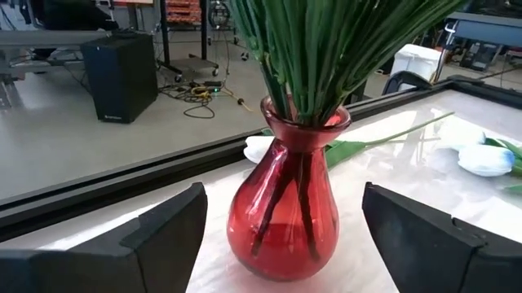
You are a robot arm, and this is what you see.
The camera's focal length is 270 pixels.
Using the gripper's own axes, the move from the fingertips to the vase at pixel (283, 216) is 0.0 centimetres left, 2.2 centimetres down and 1.7 centimetres forward.
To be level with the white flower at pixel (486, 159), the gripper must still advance 16.1 centimetres.
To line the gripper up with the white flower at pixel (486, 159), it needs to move 22.6 centimetres right.
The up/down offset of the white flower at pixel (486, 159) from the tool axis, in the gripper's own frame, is 5.0 centimetres down.
